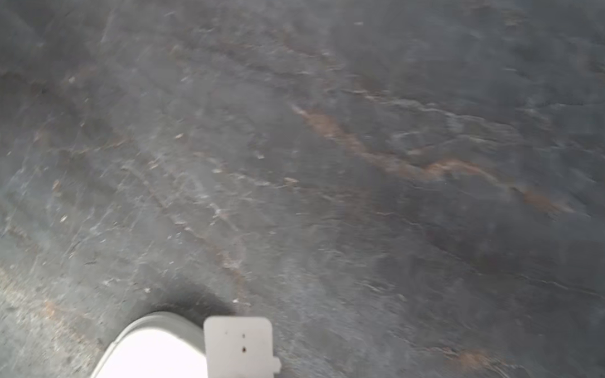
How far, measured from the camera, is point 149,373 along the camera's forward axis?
18.2 centimetres

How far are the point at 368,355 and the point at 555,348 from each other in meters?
0.12

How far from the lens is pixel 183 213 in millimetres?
233

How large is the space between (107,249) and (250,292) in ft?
0.32

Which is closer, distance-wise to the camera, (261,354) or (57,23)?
(261,354)

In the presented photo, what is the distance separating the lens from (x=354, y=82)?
269 millimetres

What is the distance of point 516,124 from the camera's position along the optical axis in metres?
0.29

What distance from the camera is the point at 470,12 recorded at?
29.2 cm

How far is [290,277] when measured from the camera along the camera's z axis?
0.24m

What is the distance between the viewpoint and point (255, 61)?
25.5 cm

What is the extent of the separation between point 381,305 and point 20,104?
268 millimetres

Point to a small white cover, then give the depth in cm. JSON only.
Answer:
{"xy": [240, 358], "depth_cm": 9.1}

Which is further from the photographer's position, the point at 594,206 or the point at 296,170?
the point at 594,206

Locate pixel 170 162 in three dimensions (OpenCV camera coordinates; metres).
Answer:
(-0.087, -0.017, 0.235)

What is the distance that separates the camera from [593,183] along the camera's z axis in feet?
0.97

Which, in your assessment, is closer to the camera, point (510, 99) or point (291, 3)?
point (291, 3)

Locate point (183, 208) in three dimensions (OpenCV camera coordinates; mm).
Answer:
(-78, 11, 233)

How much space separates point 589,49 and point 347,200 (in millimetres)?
181
